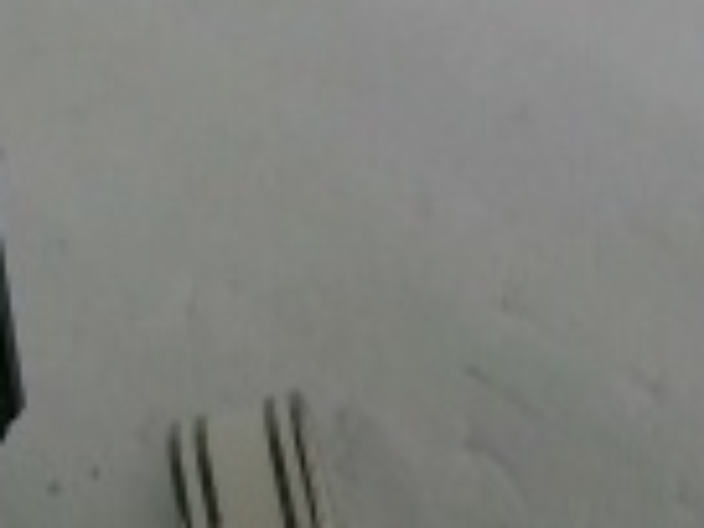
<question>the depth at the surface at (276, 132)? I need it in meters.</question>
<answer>approximately 0.182 m</answer>
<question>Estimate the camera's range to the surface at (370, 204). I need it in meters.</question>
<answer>approximately 0.176 m</answer>
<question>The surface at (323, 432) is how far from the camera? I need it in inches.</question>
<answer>approximately 6.5 in</answer>
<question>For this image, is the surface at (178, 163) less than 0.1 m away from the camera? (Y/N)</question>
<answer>N</answer>
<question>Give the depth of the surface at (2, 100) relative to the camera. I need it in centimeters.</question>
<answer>approximately 18.8 cm</answer>
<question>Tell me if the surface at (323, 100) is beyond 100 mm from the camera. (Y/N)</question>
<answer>Y</answer>
